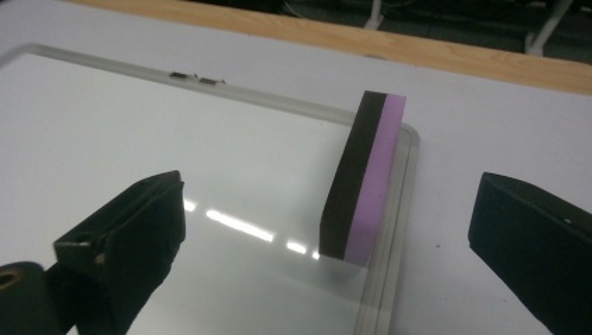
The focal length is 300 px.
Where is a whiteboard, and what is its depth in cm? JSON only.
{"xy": [173, 159], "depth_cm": 23.9}
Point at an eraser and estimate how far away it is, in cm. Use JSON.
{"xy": [363, 176], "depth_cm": 16.3}
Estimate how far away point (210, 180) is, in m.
0.23
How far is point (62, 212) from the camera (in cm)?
21.3
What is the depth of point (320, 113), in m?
0.27
